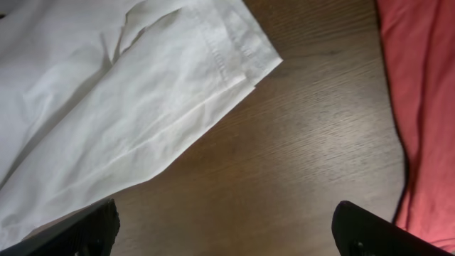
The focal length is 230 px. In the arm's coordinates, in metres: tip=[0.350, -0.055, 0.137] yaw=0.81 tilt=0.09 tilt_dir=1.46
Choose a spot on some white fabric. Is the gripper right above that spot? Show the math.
White fabric: at (126, 71)
Going straight down, the gripper lands at: (216, 108)
Offset right in the image: about -0.082 m
Offset up in the image: about 0.037 m
Image right, in the arm's axes = (cos(yaw), sin(yaw)) = (cos(0.81), sin(0.81)) = (0.689, 0.724)
Image up, in the arm's axes = (-sin(yaw), cos(yaw)) = (-0.724, 0.689)
Move = offset right * image right + offset up * image up = -0.082 * (0.689, 0.724) + 0.037 * (-0.724, 0.689) = (-0.083, -0.034) m
Target = tip + move = (0.350, -0.055) + (-0.083, -0.034) = (0.267, -0.089) m
Distance to move = sqrt((-0.083)^2 + (-0.034)^2) = 0.090 m
Lined up (within 0.02 m)? 0.090 >= 0.02, so no
